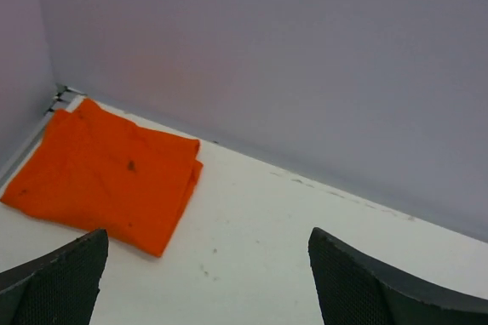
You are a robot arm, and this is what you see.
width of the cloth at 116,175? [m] 0.224
